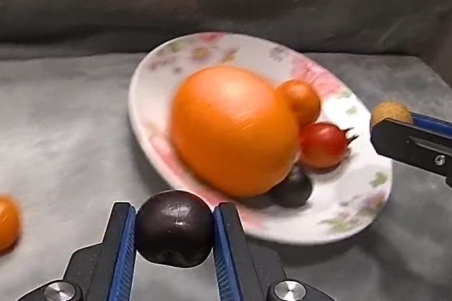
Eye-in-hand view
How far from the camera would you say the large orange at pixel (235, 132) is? 19.3 centimeters.
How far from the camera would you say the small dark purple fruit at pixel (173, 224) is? 10.9 centimeters.
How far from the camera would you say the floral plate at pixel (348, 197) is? 22.8 centimeters.
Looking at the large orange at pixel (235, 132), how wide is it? 7.3 centimeters.
